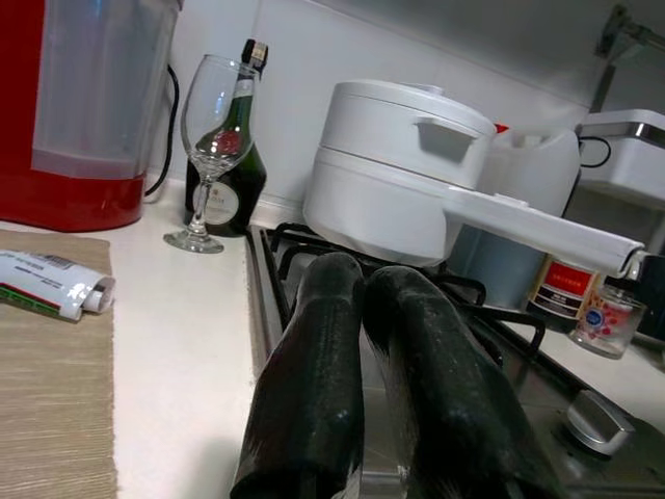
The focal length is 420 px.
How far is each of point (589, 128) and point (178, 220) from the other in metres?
0.664

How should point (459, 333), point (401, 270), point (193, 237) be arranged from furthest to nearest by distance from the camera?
point (193, 237)
point (401, 270)
point (459, 333)

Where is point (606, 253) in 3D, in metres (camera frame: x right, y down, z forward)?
(0.219, 0.006, 0.322)

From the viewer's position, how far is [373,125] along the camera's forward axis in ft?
1.371

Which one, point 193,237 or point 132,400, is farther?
point 193,237

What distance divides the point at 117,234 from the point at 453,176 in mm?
351

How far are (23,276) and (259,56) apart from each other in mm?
373

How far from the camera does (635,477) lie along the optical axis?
8.70 inches

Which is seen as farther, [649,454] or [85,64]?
[85,64]

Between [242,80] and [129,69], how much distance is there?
4.18 inches

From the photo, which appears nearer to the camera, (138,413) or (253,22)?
(138,413)

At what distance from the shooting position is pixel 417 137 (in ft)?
1.334

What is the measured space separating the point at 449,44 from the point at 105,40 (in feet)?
1.623

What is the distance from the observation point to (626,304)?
50.3cm

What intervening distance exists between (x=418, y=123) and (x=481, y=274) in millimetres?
262

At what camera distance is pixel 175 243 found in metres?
0.447

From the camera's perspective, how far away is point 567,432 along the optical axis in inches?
9.35

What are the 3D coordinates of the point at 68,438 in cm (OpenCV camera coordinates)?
(-10.1, 7.6, 16.4)

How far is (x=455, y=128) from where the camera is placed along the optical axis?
1.301ft

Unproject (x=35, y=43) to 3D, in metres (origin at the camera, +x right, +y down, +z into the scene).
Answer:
(-0.242, -0.168, 0.347)

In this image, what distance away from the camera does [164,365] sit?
0.763ft

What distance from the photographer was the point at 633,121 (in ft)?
1.984

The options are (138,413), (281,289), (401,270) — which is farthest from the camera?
(281,289)
